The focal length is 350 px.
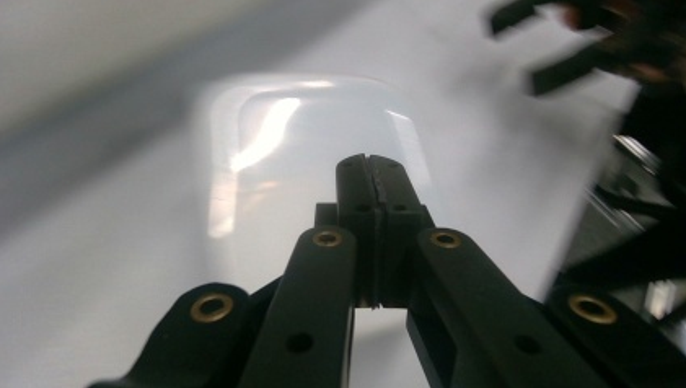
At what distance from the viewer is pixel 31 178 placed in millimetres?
176

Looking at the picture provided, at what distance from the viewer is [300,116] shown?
24.5cm

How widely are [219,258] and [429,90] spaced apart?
21.4 cm

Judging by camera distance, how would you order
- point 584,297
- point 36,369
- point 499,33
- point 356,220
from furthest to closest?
point 499,33, point 36,369, point 356,220, point 584,297

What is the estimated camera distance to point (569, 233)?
0.953 feet

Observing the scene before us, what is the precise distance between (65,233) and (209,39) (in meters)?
0.152

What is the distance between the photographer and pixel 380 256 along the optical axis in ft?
0.290

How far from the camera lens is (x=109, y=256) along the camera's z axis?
0.573 feet

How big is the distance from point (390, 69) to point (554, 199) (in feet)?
0.585

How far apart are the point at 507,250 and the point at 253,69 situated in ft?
0.741

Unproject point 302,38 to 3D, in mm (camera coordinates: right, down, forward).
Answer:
(-32, -120, 273)

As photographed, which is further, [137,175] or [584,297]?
[137,175]

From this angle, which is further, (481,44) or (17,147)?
(481,44)

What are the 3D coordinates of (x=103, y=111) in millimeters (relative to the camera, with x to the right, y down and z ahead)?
(-137, -47, 201)

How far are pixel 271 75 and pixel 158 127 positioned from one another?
84 mm

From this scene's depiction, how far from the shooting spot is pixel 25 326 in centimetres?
15.4

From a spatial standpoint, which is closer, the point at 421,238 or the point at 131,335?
the point at 421,238

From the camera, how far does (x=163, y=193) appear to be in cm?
19.5

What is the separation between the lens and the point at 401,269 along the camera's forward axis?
8.8cm

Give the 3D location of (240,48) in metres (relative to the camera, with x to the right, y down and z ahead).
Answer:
(-0.073, -0.103, 0.250)

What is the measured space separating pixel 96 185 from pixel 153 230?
3.8 cm

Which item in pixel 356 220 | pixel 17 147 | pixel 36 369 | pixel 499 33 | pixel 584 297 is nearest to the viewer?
pixel 584 297

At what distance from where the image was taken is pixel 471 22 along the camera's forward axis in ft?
1.176
